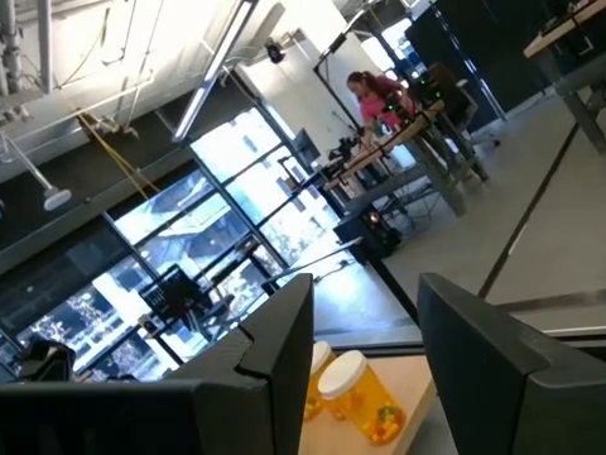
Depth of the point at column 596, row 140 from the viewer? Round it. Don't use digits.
Two hundred seventy-four centimetres
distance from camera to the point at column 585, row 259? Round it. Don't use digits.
One hundred eighty-nine centimetres
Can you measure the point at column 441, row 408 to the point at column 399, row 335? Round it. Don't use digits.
Two hundred thirty-one centimetres
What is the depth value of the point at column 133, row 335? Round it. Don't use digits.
Four hundred forty-eight centimetres
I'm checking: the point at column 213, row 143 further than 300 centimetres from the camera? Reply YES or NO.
YES
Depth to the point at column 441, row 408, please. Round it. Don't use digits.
Thirty-six centimetres
